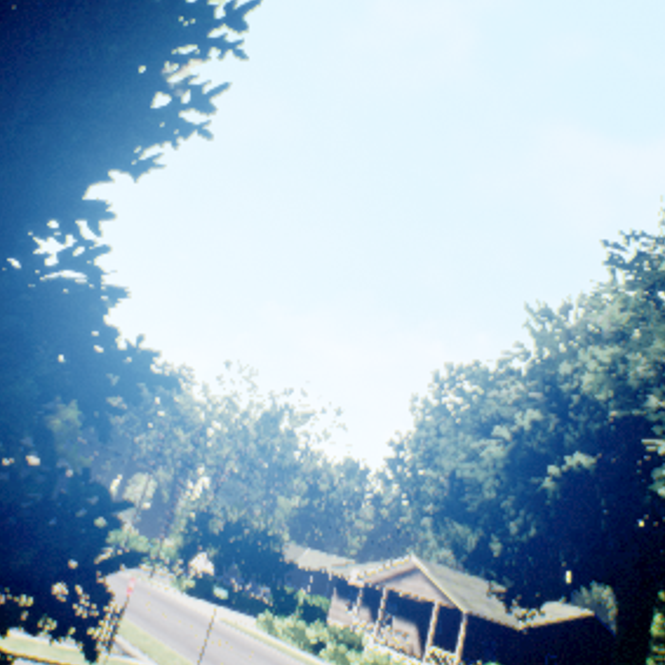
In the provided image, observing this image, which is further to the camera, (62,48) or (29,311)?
(29,311)

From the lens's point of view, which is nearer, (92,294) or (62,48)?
(62,48)

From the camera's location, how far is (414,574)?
50004 mm

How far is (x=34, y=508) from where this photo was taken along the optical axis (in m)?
6.14

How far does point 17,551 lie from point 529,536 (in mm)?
29266

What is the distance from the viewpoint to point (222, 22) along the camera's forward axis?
8603 mm

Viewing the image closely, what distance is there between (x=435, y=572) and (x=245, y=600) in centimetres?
1850

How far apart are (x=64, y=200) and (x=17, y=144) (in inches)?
25.1

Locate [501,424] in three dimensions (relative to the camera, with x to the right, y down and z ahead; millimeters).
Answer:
(6793, 3510, 31097)

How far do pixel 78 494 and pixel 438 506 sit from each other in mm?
32784

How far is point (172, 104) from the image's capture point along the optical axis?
827cm

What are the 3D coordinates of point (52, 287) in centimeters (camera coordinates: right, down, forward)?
(-248, -42, 659)

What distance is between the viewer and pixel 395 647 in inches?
2151

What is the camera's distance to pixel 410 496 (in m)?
41.8

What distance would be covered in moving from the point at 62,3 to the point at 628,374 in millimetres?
32123

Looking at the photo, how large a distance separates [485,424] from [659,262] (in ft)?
38.8

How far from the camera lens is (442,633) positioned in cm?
5314

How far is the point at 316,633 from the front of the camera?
42.6m

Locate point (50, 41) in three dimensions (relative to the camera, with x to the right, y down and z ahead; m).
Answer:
(-2.34, -2.43, 5.95)

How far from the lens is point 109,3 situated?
6.71m
